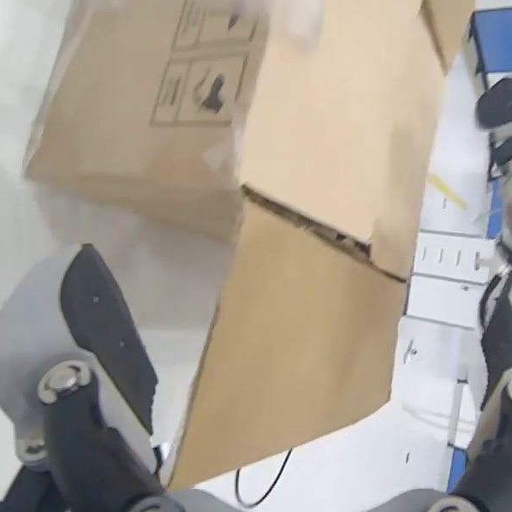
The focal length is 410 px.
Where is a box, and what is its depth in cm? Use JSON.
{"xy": [184, 110], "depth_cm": 18.1}
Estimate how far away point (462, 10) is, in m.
0.42
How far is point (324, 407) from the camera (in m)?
0.27
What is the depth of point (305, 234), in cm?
22.1
